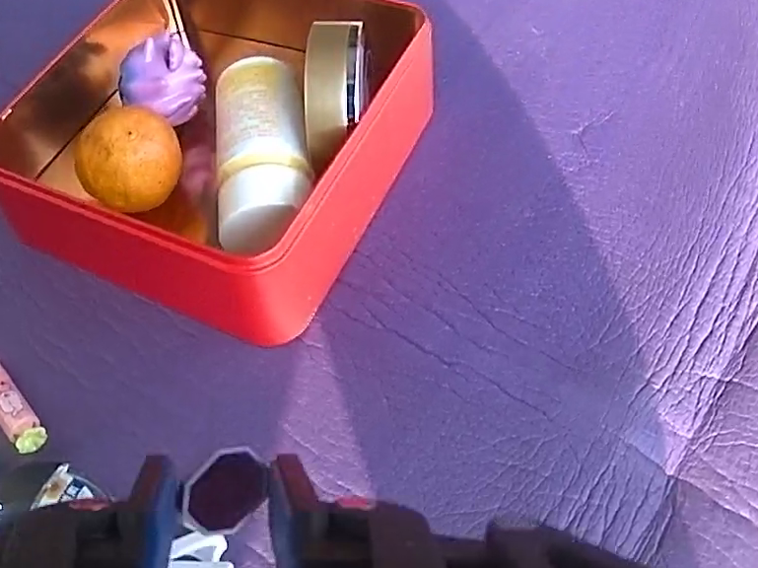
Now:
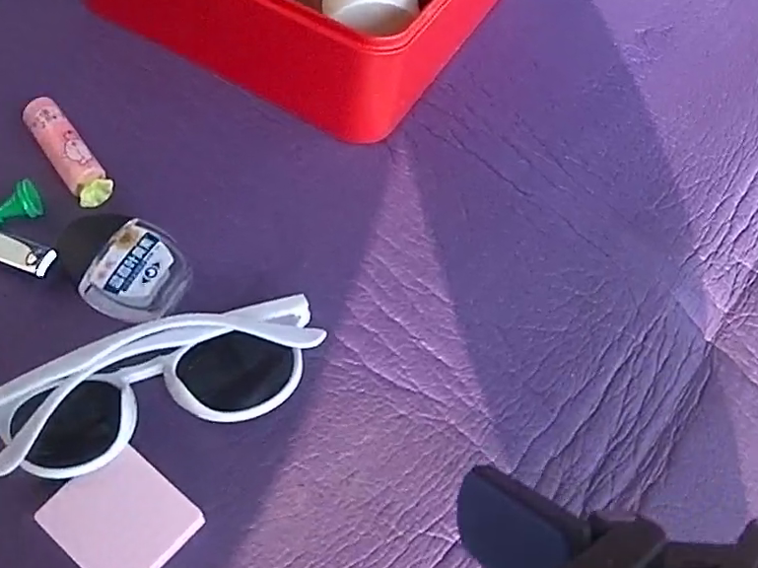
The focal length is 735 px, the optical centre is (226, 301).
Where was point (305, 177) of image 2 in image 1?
[223, 392]
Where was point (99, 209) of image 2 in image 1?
[36, 455]
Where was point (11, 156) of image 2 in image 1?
out of view
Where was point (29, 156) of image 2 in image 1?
out of view
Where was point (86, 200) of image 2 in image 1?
[24, 448]
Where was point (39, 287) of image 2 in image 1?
out of view
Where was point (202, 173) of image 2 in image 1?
[128, 402]
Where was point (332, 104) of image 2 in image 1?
[236, 317]
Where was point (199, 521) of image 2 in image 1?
out of view
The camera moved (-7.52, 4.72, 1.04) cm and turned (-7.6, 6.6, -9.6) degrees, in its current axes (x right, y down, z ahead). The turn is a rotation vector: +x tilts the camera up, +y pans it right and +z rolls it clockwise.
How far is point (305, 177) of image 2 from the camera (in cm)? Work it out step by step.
Same point in image 1: (223, 392)
Lens distortion: small
Without the rotation = (223, 392) rotated by (7.6, -6.6, 9.6) degrees = (131, 286)
Parallax in x = 131 - 305 = -174 px
Pixels from centre = 131 - 226 = -95 px
Depth = (focal length · move right - pixels from centre · move ahead) / parallax = (735 · (-7.52) - (-95) · 1.04) / (-174) = (-5527.2 - (-98.8)) / (-174) = -5428.4 / (-174) = 31.2 cm
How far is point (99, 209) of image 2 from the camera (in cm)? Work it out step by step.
Same point in image 1: (36, 455)
Lens distortion: small
Without the rotation = (36, 455) rotated by (7.6, -6.6, 9.6) degrees = (-69, 318)
Parallax in x = -69 - 99 = -168 px
Pixels from centre = -69 - 226 = -295 px
Depth = (focal length · move right - pixels from centre · move ahead) / parallax = (735 · (-7.52) - (-295) · 1.04) / (-168) = (-5527.2 - (-306.8)) / (-168) = -5220.4 / (-168) = 31.1 cm
